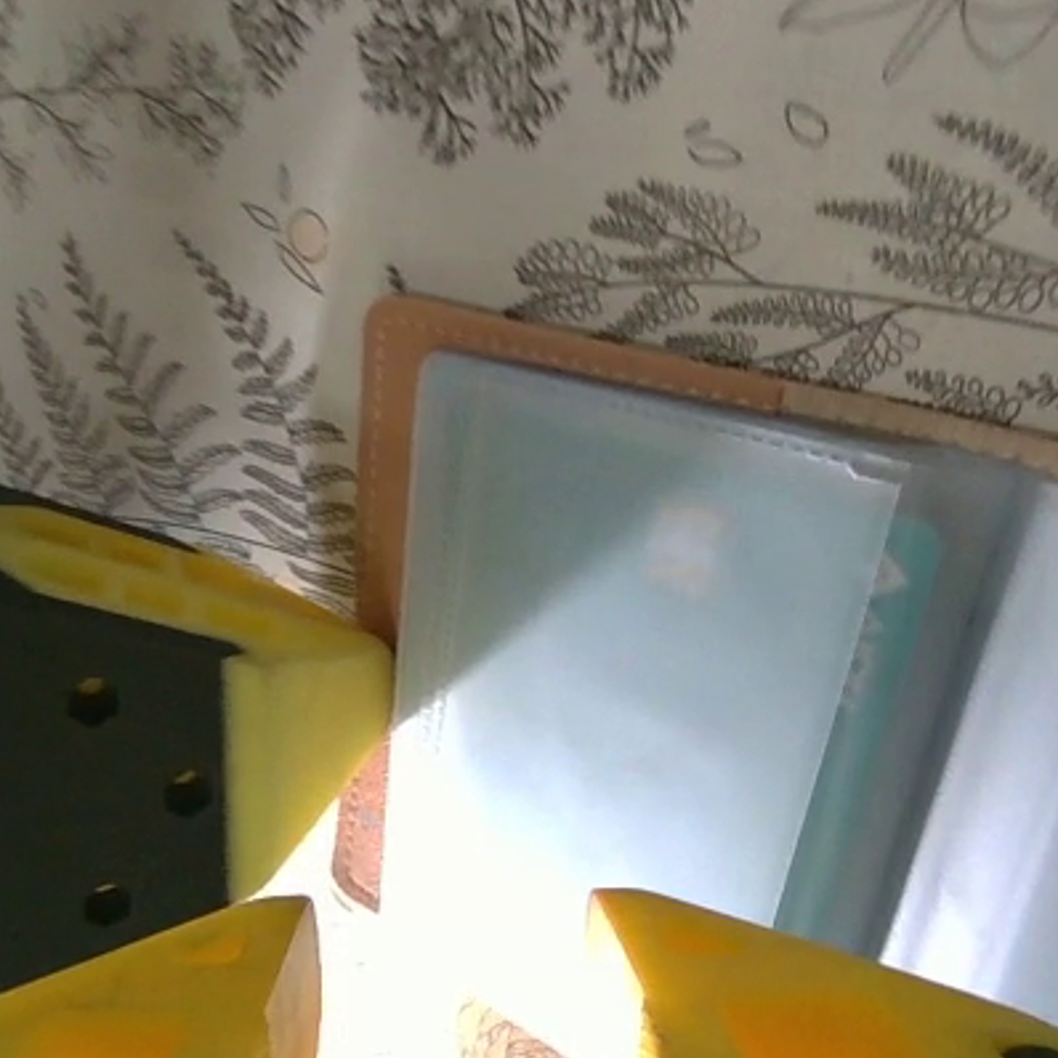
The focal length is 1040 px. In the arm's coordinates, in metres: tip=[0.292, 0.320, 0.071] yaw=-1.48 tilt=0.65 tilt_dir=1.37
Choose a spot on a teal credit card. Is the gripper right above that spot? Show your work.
Teal credit card: at (854, 761)
Going straight down, the gripper lands at: (665, 752)
Gap right in the image ≈ 0.021 m
Gap up in the image ≈ 0.004 m
Image right, in the arm's axes = (cos(yaw), sin(yaw)) = (cos(-1.48), sin(-1.48)) = (0.091, -0.996)
Image up, in the arm's axes = (-sin(yaw), cos(yaw)) = (0.996, 0.091)
Move = gap right × image right + gap up × image up = 0.021 × (0.091, -0.996) + 0.004 × (0.996, 0.091) = (0.006, -0.021) m
New position = tip + move = (0.292, 0.320) + (0.006, -0.021) = (0.298, 0.299) m
Distance to move = √(0.006² + (-0.021)²) = 0.022 m
Lined up (within 0.02 m)? 0.022 ≥ 0.02, so no
